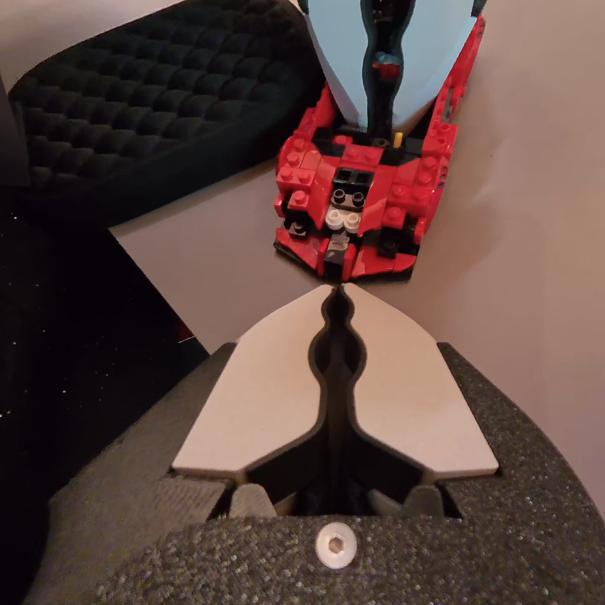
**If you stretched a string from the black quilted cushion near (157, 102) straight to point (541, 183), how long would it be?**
That's roughly 19.3 centimeters.

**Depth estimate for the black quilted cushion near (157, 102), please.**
Its depth is about 18.8 centimeters.

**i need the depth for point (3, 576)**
14.0 centimeters from the camera.

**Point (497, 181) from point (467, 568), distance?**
Approximately 15.7 centimeters.

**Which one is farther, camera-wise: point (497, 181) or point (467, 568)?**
My answer is point (497, 181).

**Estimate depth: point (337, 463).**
Depth: 12.2 centimeters.

